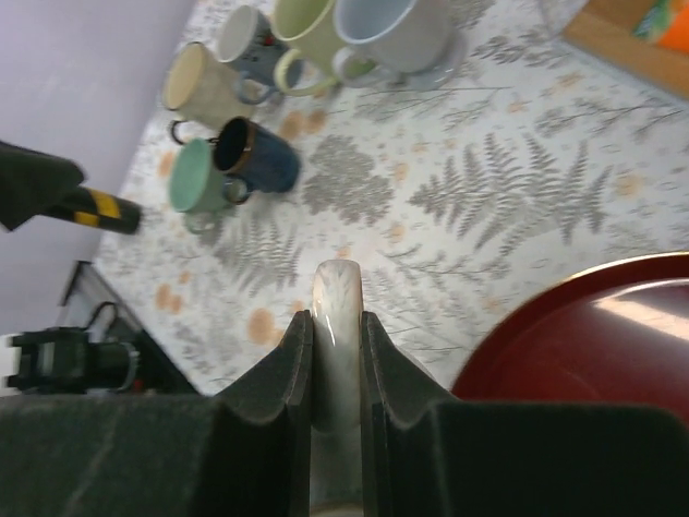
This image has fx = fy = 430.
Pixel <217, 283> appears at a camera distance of 21.2 in.
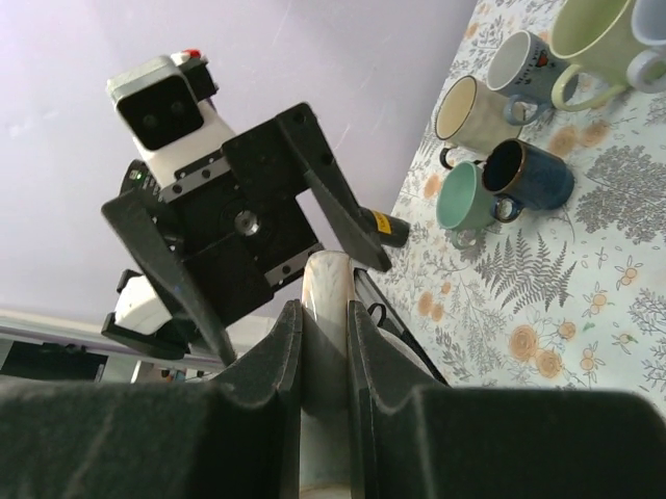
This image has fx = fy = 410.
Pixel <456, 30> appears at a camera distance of 32.2 in.
